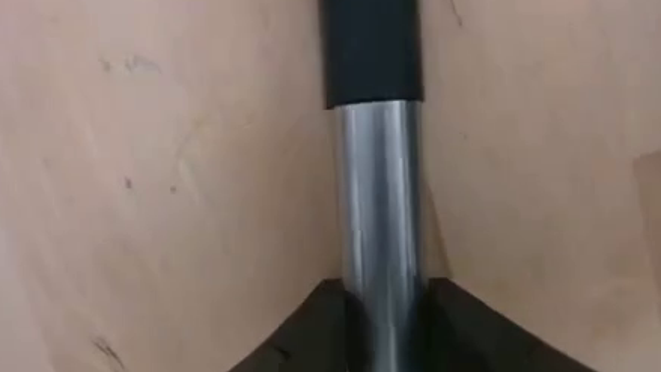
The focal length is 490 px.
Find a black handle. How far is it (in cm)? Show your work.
Location: (369, 17)
Edge pixels: (321, 25), (419, 19)
Size in the image = √((419 − 321)² + (25 − 19)²) = 98 px
Physical size ≈ 1.7 cm
Distance = focal length × physical size / size in the image = 490 × 1.7 / 98 = 8.5 cm
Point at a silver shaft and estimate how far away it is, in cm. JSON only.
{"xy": [378, 213], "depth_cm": 8.9}
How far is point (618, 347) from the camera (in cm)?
10.4
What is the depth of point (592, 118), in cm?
9.6
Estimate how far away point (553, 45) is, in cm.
9.4
